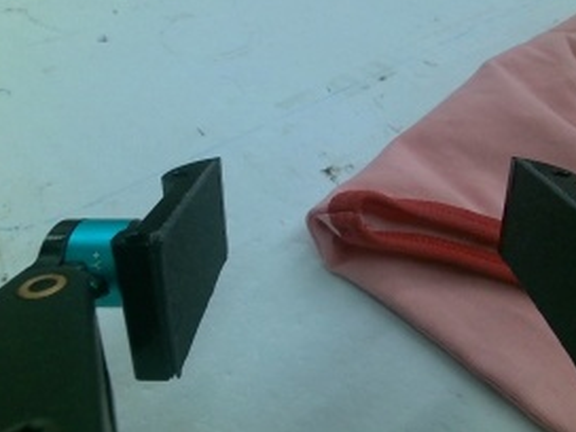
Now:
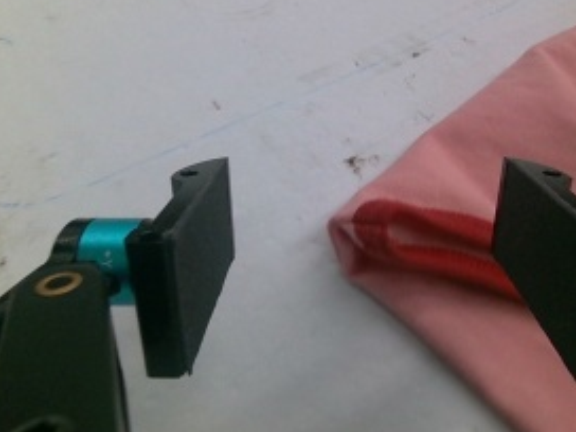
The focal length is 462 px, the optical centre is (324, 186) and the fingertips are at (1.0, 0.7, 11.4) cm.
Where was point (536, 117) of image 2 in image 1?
[493, 117]
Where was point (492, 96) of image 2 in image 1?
[452, 104]
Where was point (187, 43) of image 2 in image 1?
[172, 82]
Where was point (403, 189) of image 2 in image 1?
[374, 183]
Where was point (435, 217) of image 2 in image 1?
[404, 204]
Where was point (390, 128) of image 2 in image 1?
[363, 140]
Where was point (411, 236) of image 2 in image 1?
[384, 221]
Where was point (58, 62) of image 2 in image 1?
[54, 106]
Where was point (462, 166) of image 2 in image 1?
[429, 164]
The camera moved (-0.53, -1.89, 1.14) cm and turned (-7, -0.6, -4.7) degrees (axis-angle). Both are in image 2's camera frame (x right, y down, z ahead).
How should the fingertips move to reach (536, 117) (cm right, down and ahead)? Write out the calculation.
In image 1: (493, 117)
Lens distortion: small
Without the rotation = (493, 117) rotated by (7, 0.6, 4.7) degrees = (510, 72)
Shift in y = 72 - 117 = -45 px
Pixels from centre = 72 - 186 = -114 px
Depth = (focal length × move down - pixels from centre × move ahead) / shift = (462 × (-1.89) - (-114) × 1.14) / (-45) = (-873.18 - (-129.96)) / (-45) = -743.22 / (-45) = 16.5 cm
Right of the camera = (x - centre x) × depth / focal length = (536 - 324) × 16.5 / 462 = 7.6 cm
Down from the camera = (y - centre y) × depth / focal length = (117 - 186) × 16.5 / 462 = -2.5 cm
From the fingertips = (right, down, depth) - fingertips = (7.6, -2.5, 16.5) - (1.0, 0.7, 11.4) = (6.6, -3.2, 5.1) cm
Between the fingers? no
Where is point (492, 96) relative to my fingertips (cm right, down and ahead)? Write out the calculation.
In image 1: (452, 104)
Lens distortion: small
Without the rotation = (452, 104) rotated by (7, 0.6, 4.7) degrees = (470, 55)
Shift in y = 55 - 96 = -41 px
Pixels from centre = 55 - 186 = -131 px
Depth = (focal length × move down - pixels from centre × move ahead) / shift = (462 × (-1.89) - (-131) × 1.14) / (-41) = (-873.18 - (-149.34)) / (-41) = -723.84 / (-41) = 17.7 cm
Right of the camera = (x - centre x) × depth / focal length = (492 - 324) × 17.7 / 462 = 6.4 cm
Down from the camera = (y - centre y) × depth / focal length = (96 - 186) × 17.7 / 462 = -3.4 cm
From the fingertips = (right, down, depth) - fingertips = (6.4, -3.4, 17.7) - (1.0, 0.7, 11.4) = (5.4, -4.1, 6.3) cm
Between the fingers? no
